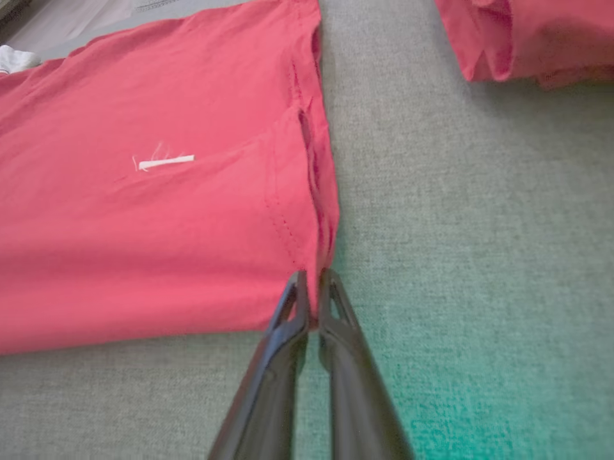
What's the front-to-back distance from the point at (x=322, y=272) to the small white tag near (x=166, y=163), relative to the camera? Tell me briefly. About 59 mm further away.
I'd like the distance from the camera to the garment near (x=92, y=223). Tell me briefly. Estimated at 145 mm.
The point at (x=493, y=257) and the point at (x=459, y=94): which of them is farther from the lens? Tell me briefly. Looks like the point at (x=459, y=94).
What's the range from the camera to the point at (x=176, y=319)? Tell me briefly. Roughly 114 mm.
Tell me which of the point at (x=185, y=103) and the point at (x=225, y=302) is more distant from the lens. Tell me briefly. The point at (x=185, y=103), by depth.
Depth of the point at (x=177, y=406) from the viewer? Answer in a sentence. I'd estimate 108 mm.
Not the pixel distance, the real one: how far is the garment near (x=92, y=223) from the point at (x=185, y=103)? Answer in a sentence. The distance is about 85 mm.
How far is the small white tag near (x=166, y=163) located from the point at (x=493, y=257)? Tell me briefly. Looks like 151 mm.
